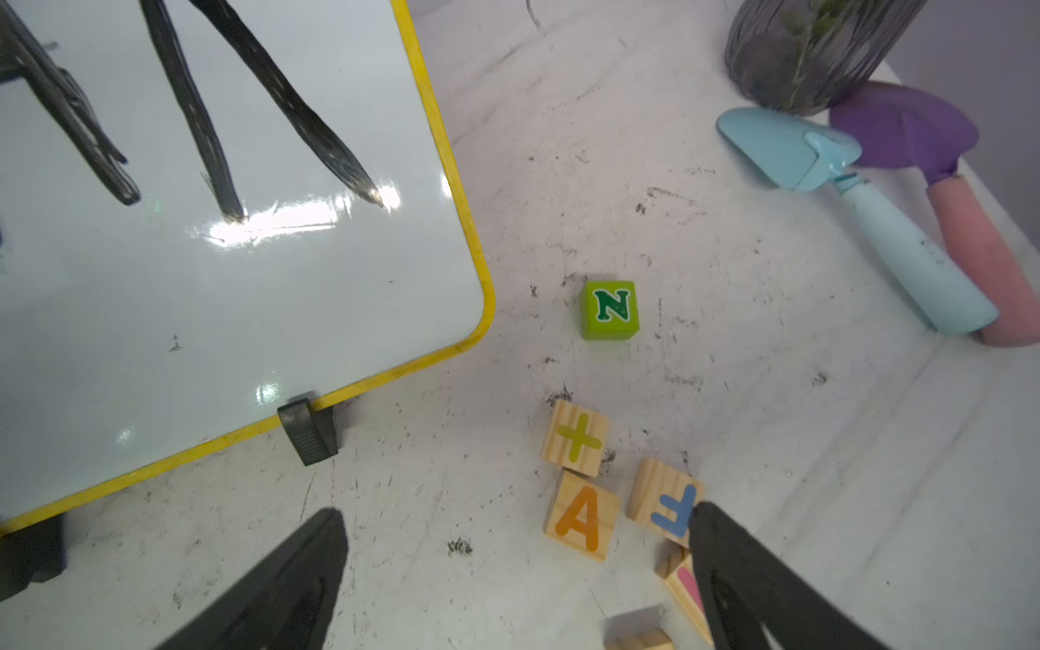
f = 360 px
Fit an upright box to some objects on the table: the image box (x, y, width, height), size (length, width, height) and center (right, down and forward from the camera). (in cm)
- green letter block: [581, 281, 58, 59]; [3.1, 3.0, 2.0]; [5.1, -0.6, 22.0] cm

